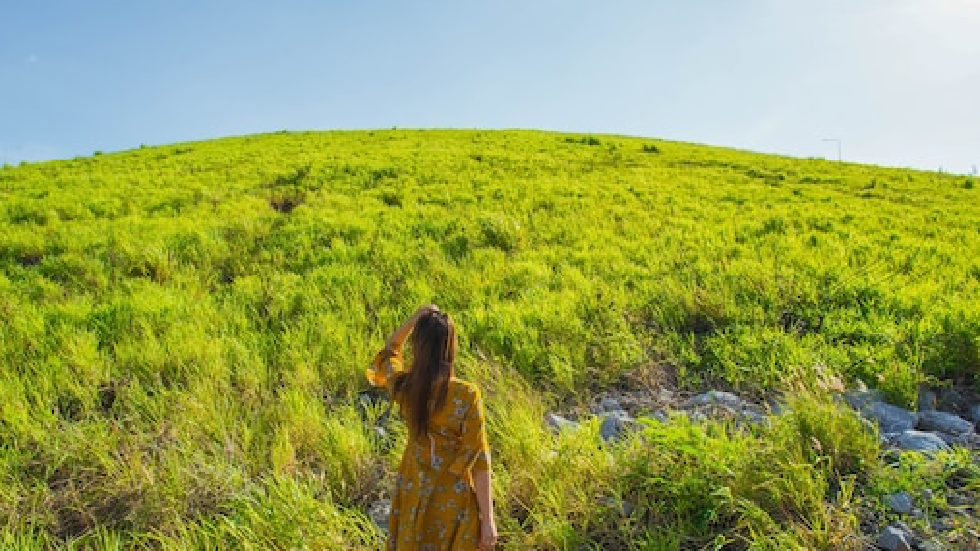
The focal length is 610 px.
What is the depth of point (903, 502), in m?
3.20
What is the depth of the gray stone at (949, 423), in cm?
400.4
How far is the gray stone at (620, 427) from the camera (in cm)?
423.8
